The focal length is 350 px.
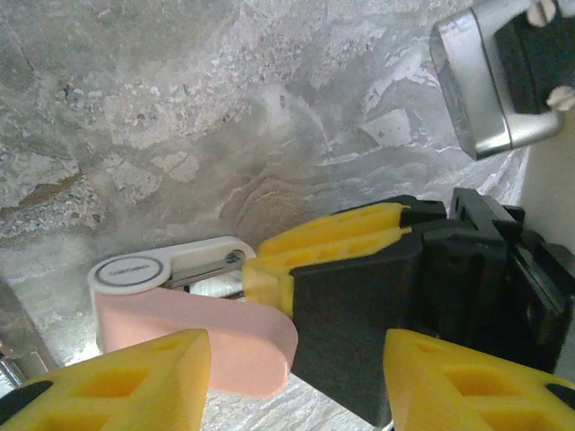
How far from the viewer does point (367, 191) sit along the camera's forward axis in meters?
0.189

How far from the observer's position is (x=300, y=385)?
208mm

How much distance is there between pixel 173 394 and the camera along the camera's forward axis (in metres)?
0.068

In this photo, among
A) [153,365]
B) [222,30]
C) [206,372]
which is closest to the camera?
[153,365]

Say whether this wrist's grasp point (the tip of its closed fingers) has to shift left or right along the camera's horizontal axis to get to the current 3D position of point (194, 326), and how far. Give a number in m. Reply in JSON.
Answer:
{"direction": "left", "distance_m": 0.029}

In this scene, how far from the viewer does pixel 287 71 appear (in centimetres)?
14.5

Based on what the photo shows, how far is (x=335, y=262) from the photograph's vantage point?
0.105 meters

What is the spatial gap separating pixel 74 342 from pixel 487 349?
14.2 centimetres

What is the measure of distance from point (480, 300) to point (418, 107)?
0.128 m

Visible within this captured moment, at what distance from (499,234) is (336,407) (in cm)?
17.8

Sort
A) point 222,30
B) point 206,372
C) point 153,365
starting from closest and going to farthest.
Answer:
point 153,365 < point 206,372 < point 222,30

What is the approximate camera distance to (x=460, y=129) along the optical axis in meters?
0.107

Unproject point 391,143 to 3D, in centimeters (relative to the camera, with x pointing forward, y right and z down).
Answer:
(18.8, 5.3, -3.9)

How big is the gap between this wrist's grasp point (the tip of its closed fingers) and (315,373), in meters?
0.026

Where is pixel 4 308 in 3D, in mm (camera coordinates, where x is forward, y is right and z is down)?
(117, -97, 31)

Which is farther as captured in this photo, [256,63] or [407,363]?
[256,63]

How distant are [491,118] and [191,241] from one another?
11.4 centimetres

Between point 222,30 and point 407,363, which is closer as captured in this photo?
point 407,363

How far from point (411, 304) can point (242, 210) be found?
0.272 ft

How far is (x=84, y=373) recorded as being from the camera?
0.066 metres

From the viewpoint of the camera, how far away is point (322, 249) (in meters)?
0.123

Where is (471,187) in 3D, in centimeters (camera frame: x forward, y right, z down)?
(23.9, 12.2, -2.0)

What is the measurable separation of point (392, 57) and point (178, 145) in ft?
0.366

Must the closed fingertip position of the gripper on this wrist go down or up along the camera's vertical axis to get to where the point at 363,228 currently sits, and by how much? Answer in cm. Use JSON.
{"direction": "up", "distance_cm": 3.0}

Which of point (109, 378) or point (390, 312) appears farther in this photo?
point (390, 312)

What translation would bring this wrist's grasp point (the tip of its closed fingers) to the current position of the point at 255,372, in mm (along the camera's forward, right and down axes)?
(7, -12, 9)

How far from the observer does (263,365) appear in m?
0.100
